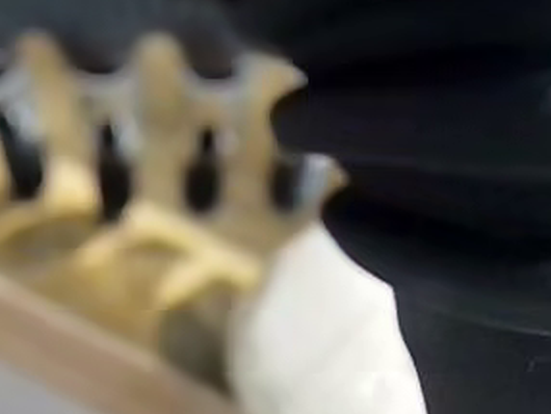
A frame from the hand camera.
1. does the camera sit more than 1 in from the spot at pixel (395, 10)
yep
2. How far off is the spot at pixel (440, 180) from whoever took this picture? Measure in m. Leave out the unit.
0.071
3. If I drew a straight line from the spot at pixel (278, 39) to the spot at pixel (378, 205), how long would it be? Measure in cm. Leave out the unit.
2.3
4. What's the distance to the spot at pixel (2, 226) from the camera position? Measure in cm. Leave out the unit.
18.2
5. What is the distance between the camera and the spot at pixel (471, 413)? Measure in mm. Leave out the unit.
88
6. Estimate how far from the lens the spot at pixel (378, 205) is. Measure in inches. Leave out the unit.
3.1
